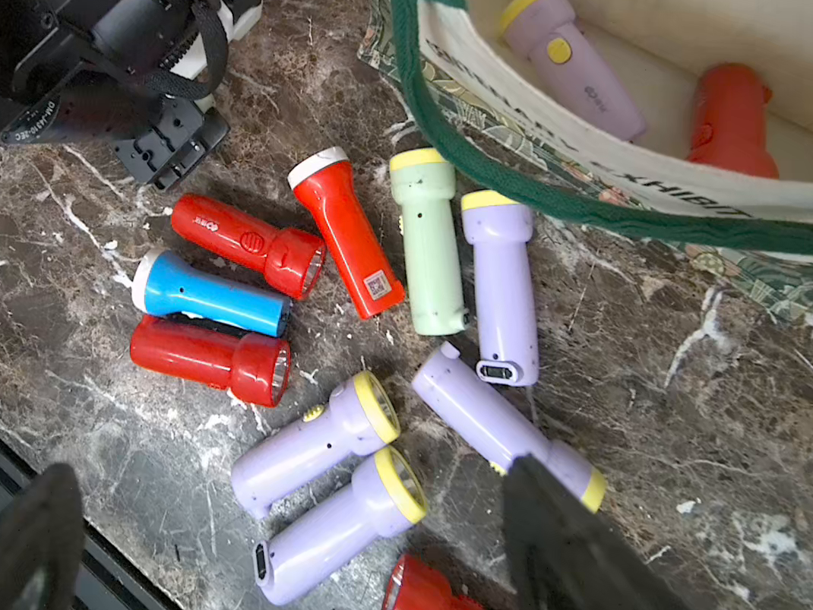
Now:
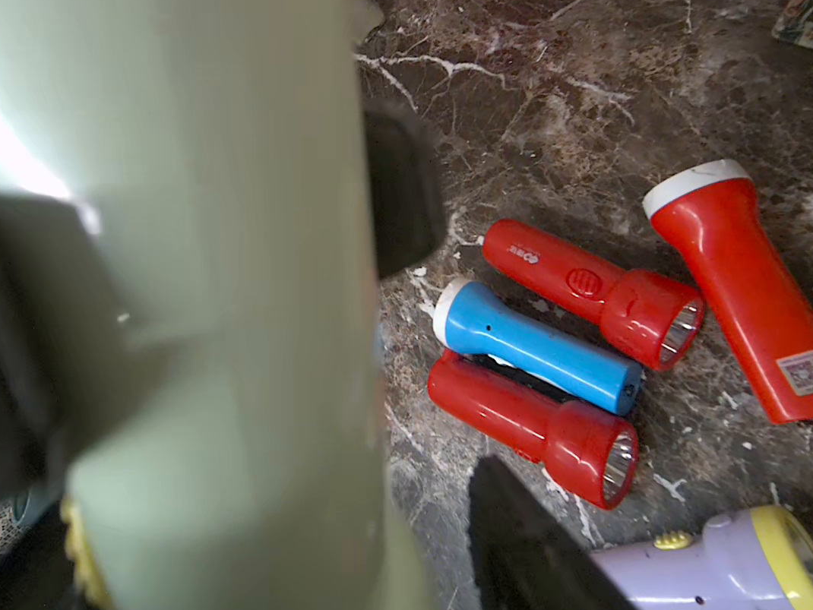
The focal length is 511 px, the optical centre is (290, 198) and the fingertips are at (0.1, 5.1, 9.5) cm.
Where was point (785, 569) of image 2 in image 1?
[369, 406]
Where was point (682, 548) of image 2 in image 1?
[319, 416]
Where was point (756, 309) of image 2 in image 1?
[353, 248]
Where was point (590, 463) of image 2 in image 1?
[262, 377]
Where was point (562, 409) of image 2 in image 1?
[241, 342]
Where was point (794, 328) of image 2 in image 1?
[371, 258]
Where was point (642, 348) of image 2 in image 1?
[291, 285]
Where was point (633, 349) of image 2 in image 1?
[285, 287]
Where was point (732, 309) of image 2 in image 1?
[340, 248]
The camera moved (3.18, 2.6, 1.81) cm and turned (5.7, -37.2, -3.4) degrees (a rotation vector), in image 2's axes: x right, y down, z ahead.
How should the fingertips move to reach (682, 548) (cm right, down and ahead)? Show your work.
Match in image 1: (319, 416)
Lens distortion: small
Corrected for the turn = (319, 416) rotated by (-5.7, 37.2, 3.4) degrees = (718, 575)
Disparity in x = 718 - 682 = 36 px
Pixels from centre = 718 - 290 = 428 px
Depth = (focal length × move right - pixels from centre × move ahead) / disparity = (511 × 3.18 - 428 × 1.81) / 36 = (1624.98 - 774.68) / 36 = 850.3 / 36 = 23.6 cm
Right of the camera ≈ 18.2 cm
Down from the camera ≈ 15.2 cm
From the fingertips = (right, down, depth) - fingertips = (18.2, 15.2, 23.6) - (0.1, 5.1, 9.5) = (18.1, 10.1, 14.1) cm
Between the fingers? no
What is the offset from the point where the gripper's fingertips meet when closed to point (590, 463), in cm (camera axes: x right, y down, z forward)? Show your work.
Match in image 1: (262, 377)
Lens distortion: small
Corrected for the turn = (262, 377) rotated by (-5.7, 37.2, 3.4) degrees = (627, 491)
Disparity in x = 627 - 590 = 37 px
Pixels from centre = 627 - 290 = 337 px
Depth = (focal length × move right - pixels from centre × move ahead) / disparity = (511 × 3.18 - 337 × 1.81) / 37 = (1624.98 - 609.97) / 37 = 1015.01 / 37 = 27.4 cm
Right of the camera ≈ 16.2 cm
Down from the camera ≈ 13.2 cm
From the fingertips = (right, down, depth) - fingertips = (16.2, 13.2, 27.4) - (0.1, 5.1, 9.5) = (16.1, 8.1, 17.9) cm
Between the fingers? no
